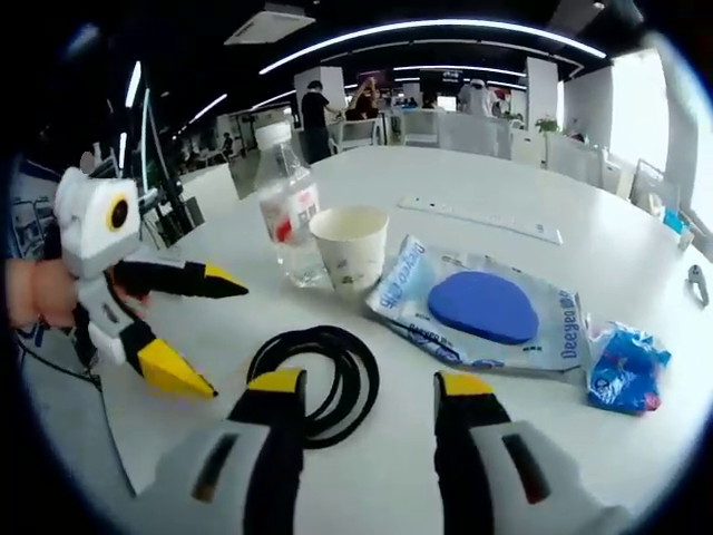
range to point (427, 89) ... 218.8 cm
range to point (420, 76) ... 222.5 cm
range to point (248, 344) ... 20.5 cm
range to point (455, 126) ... 108.5 cm
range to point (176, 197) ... 47.1 cm
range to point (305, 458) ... 12.1 cm
